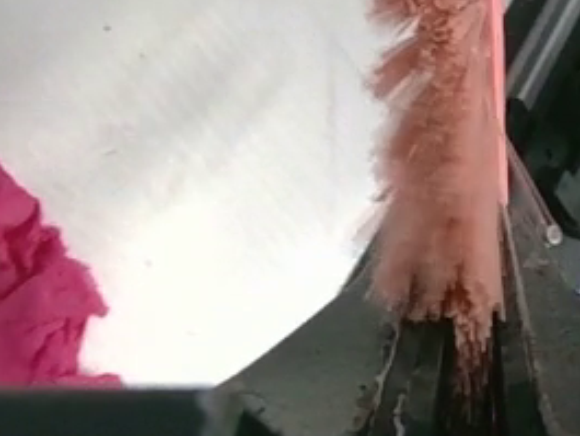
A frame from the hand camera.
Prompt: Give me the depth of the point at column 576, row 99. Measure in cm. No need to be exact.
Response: approximately 45 cm

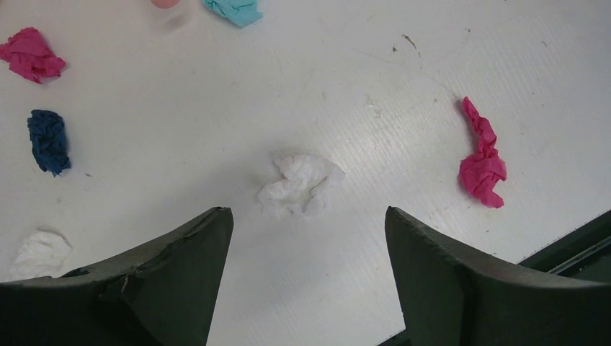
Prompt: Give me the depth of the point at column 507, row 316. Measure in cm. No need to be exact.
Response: approximately 6 cm

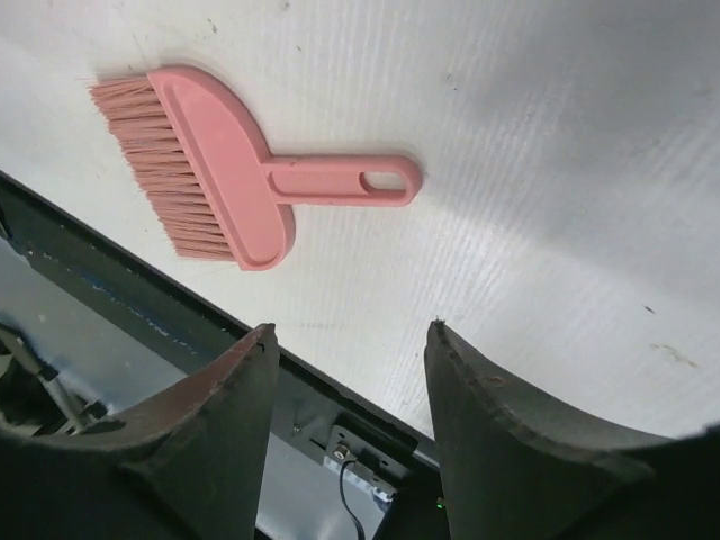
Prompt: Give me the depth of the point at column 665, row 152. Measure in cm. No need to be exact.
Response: approximately 15 cm

